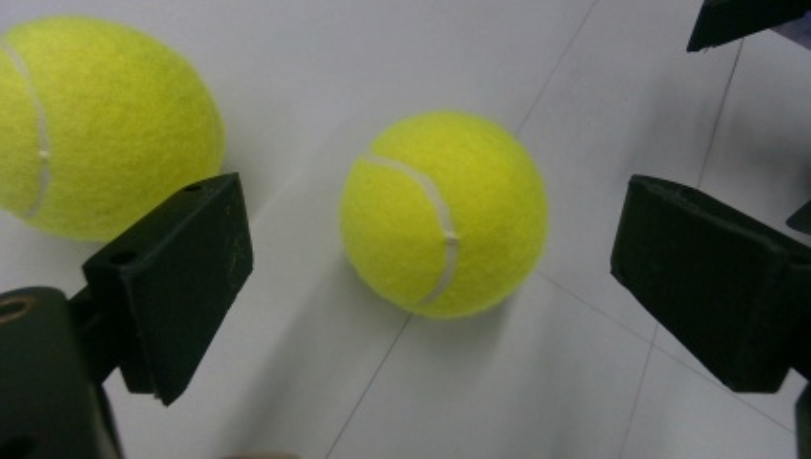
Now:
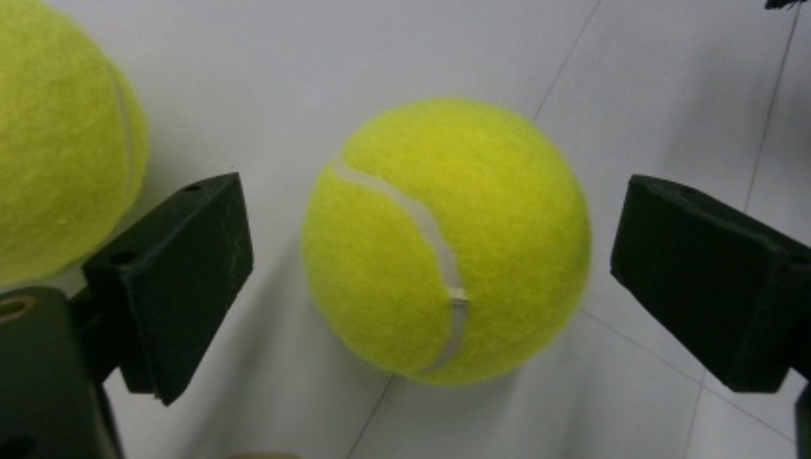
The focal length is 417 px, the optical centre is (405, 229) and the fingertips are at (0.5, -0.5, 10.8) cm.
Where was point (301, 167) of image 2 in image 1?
[332, 167]
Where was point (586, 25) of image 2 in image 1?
[560, 61]
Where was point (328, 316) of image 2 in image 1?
[359, 261]
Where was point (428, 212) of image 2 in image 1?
[431, 181]
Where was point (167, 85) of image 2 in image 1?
[230, 103]
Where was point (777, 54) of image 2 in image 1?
[720, 86]
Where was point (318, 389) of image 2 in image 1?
[345, 334]
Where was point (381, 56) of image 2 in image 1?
[395, 82]
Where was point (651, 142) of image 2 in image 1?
[613, 154]
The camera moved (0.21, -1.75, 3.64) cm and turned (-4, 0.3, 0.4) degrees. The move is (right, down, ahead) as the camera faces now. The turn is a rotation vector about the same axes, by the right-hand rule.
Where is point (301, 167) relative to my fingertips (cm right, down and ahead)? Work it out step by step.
Same point in image 1: (332, 167)
Lens distortion: small
With the camera's turn undone = (332, 167) rotated by (4, -0.3, -0.4) degrees = (328, 137)
Parallax in y = 137 - 167 = -30 px
Pixels from centre = 137 - 229 = -92 px
Depth = (focal length * move down - pixels from centre * move ahead) / parallax = (417 * (-1.75) - (-92) * 3.64) / (-30) = (-729.75 - (-334.88)) / (-30) = -394.87 / (-30) = 13.2 cm
Right of the camera = (x - centre x) * depth / focal length = (301 - 405) * 13.2 / 417 = -3.3 cm
Down from the camera = (y - centre y) * depth / focal length = (167 - 229) * 13.2 / 417 = -2.0 cm
From the fingertips = (right, down, depth) - fingertips = (-3.3, -2.0, 13.2) - (0.5, -0.5, 10.8) = (-3.8, -1.5, 2.4) cm
Would the fingertips close on that exact spot? no
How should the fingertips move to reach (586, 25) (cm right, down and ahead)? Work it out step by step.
Same point in image 1: (560, 61)
Lens distortion: small
With the camera's turn undone = (560, 61) rotated by (4, -0.3, -0.4) degrees = (561, 25)
Parallax in x = 561 - 586 = -25 px
Pixels from centre = 561 - 405 = 156 px
Depth = (focal length * move right - pixels from centre * move ahead) / parallax = (417 * 0.21 - 156 * 3.64) / (-25) = (87.57 - 567.84) / (-25) = -480.27 / (-25) = 19.2 cm
Right of the camera = (x - centre x) * depth / focal length = (586 - 405) * 19.2 / 417 = 8.3 cm
Down from the camera = (y - centre y) * depth / focal length = (25 - 229) * 19.2 / 417 = -9.4 cm
From the fingertips = (right, down, depth) - fingertips = (8.3, -9.4, 19.2) - (0.5, -0.5, 10.8) = (7.8, -8.9, 8.4) cm
Would the fingertips close on that exact spot? no
